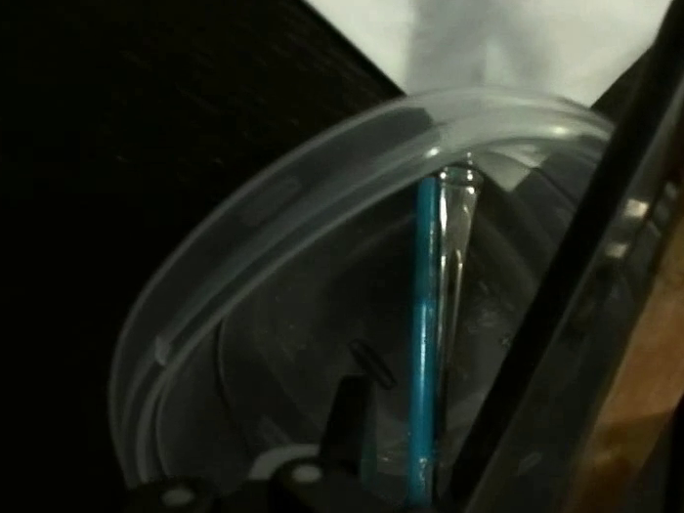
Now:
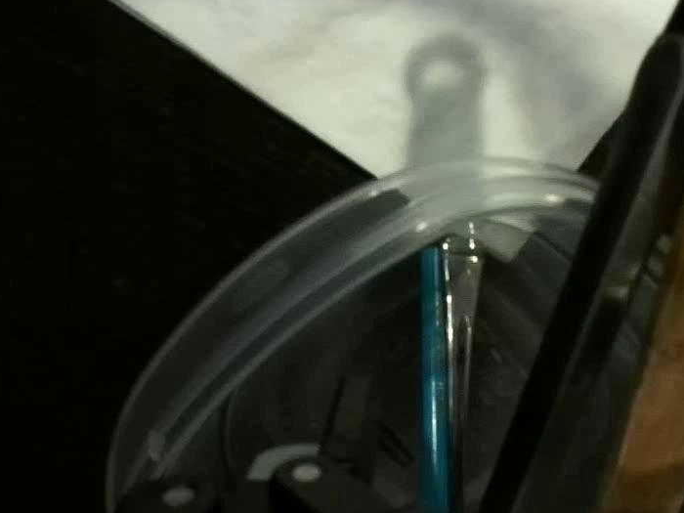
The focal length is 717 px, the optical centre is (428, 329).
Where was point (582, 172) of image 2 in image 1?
[596, 110]
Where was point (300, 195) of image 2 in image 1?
[317, 94]
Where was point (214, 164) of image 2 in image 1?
[234, 48]
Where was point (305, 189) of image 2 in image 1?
[321, 87]
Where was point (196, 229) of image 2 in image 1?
[208, 113]
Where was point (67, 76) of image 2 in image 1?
out of view
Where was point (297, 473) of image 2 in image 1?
on the gripper
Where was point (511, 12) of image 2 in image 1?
out of view
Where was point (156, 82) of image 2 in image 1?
out of view
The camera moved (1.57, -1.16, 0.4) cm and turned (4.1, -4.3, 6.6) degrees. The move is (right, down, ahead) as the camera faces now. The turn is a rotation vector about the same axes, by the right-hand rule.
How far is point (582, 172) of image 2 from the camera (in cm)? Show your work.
Same point in image 1: (596, 110)
Lens distortion: small
With the camera's turn undone = (596, 110) rotated by (-4.1, 4.3, -6.6) degrees = (626, 141)
Shift in x = 626 - 582 = 44 px
Pixels from centre = 626 - 428 = 198 px
Depth = (focal length × move right - pixels from centre × move ahead) / shift = (717 × 1.57 - 198 × 0.4) / 44 = (1125.69 - 79.2) / 44 = 1046.49 / 44 = 23.8 cm
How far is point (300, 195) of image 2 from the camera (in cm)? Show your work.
Same point in image 1: (317, 94)
Lens distortion: small
With the camera's turn undone = (317, 94) rotated by (-4.1, 4.3, -6.6) degrees = (351, 162)
Shift in x = 351 - 300 = 51 px
Pixels from centre = 351 - 428 = -77 px
Depth = (focal length × move right - pixels from centre × move ahead) / shift = (717 × 1.57 - (-77) × 0.4) / 51 = (1125.69 - (-30.8)) / 51 = 1156.49 / 51 = 22.7 cm
